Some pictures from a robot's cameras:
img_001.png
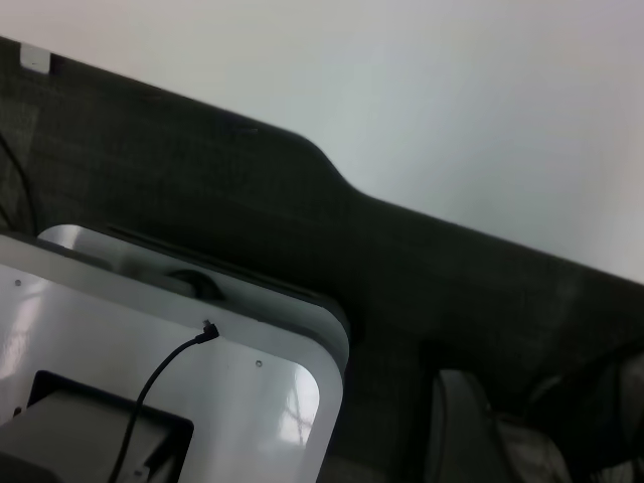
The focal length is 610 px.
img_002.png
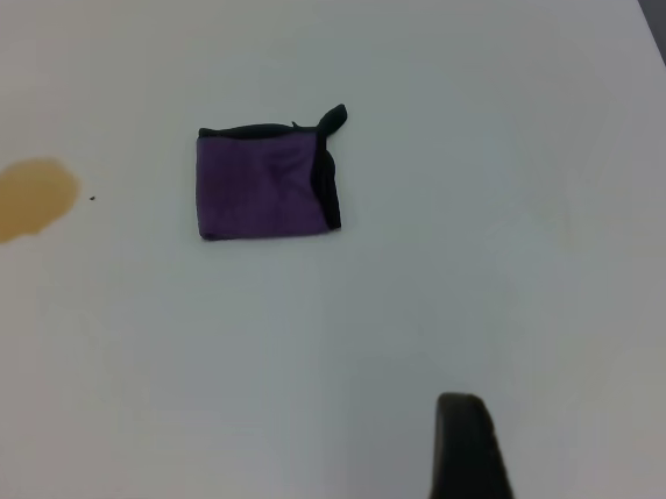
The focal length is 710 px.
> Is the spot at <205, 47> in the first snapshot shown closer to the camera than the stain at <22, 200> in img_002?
yes
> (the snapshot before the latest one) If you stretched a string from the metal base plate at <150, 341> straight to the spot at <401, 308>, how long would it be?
approx. 73.1 cm
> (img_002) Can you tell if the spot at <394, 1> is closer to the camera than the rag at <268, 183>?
no
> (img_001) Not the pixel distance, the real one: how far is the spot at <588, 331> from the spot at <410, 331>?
approx. 31.0 cm
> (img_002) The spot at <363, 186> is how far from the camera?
approx. 58.1 cm
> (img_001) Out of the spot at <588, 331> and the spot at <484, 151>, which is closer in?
the spot at <484, 151>
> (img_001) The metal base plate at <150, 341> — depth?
approx. 44.2 cm
